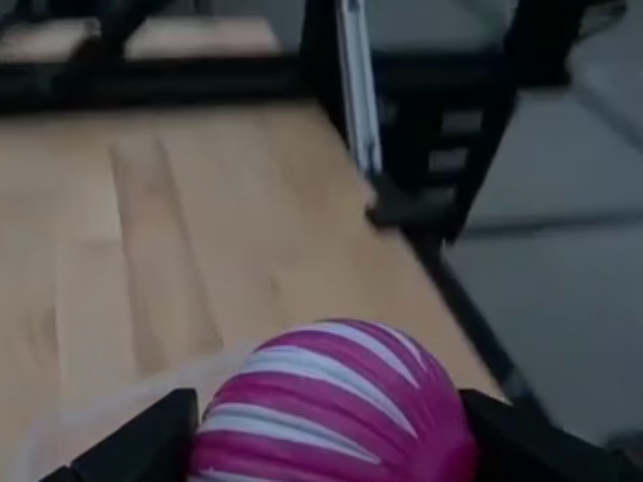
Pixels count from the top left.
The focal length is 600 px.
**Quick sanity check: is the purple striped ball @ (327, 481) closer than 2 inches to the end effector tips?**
yes

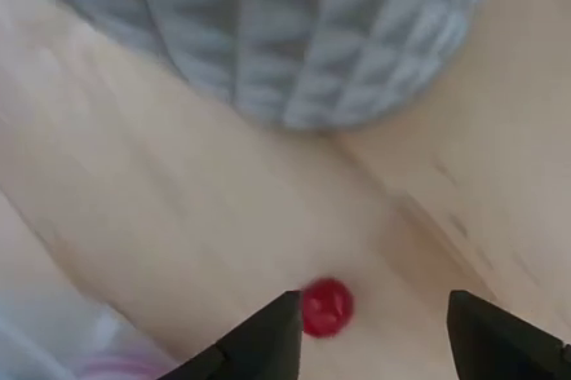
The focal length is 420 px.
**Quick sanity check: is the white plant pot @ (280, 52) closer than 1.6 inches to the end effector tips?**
no

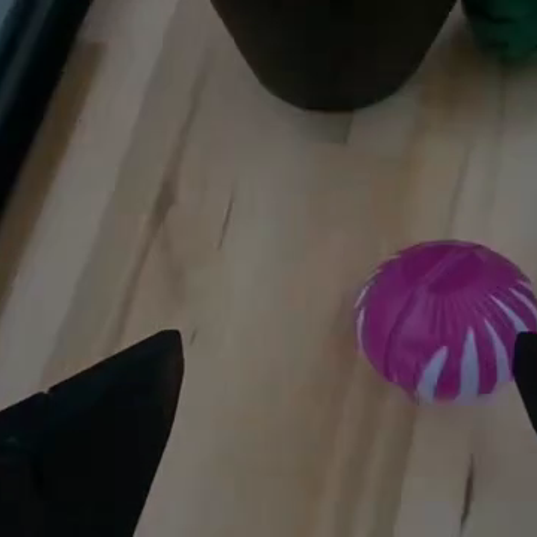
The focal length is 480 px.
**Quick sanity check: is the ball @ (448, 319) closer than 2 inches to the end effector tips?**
yes

